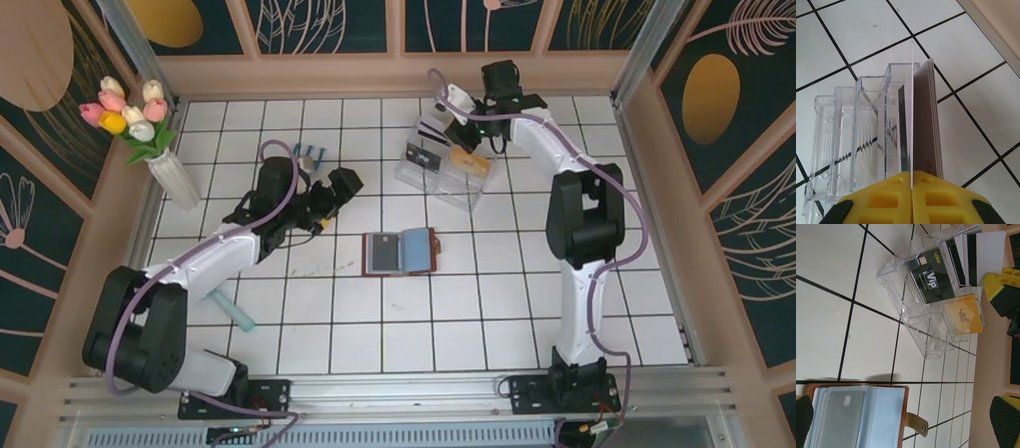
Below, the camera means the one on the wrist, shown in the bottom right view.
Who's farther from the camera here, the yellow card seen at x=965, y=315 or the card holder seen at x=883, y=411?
Probably the yellow card.
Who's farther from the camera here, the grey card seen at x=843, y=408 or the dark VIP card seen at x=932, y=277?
Probably the dark VIP card.
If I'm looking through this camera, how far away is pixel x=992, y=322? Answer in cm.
Depth: 75.9 cm.
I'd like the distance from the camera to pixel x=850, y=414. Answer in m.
Pixel x=850, y=414 sits about 0.213 m away.
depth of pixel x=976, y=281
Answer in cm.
I'd estimate 30.5 cm.
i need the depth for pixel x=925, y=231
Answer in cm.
Depth: 36.6 cm.
